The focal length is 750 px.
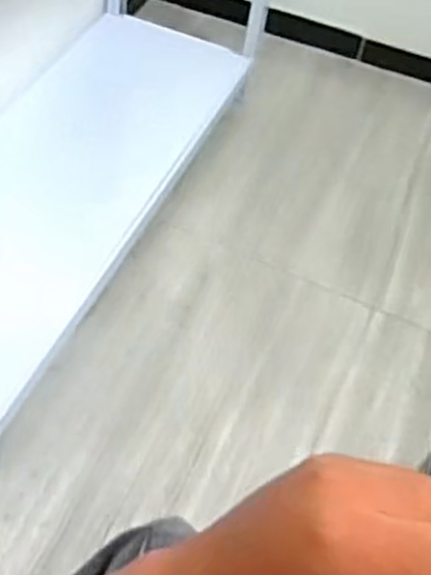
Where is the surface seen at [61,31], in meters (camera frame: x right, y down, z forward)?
(-0.372, -0.622, 1.744)

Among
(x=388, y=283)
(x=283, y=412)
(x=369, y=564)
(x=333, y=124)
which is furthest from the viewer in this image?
(x=333, y=124)

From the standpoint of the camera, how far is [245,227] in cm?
163.4

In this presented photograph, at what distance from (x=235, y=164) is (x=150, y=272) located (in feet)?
1.302

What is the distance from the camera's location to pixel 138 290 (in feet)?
4.778

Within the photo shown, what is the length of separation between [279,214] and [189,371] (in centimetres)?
46.4

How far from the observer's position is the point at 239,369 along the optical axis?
1.413 metres

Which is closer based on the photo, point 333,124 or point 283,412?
point 283,412

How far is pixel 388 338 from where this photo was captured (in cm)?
149.1

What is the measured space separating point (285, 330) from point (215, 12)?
3.347 ft

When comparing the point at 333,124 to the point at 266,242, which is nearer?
the point at 266,242

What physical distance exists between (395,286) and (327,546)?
4.428ft

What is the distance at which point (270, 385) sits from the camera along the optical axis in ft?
4.628

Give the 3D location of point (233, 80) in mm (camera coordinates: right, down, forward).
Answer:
(46, -510, 1828)

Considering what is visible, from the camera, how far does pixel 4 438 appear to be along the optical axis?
1238 mm

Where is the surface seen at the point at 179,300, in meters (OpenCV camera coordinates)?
(-0.071, 0.023, 1.474)

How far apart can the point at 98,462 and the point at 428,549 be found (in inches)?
42.16

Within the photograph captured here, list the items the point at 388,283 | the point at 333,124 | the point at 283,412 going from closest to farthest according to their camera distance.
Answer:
the point at 283,412 < the point at 388,283 < the point at 333,124

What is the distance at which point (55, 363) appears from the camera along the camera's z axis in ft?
4.319

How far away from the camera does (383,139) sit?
184.3 centimetres

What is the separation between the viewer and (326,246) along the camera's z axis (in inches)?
63.92

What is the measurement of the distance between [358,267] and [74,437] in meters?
0.681

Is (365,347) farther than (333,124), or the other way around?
(333,124)
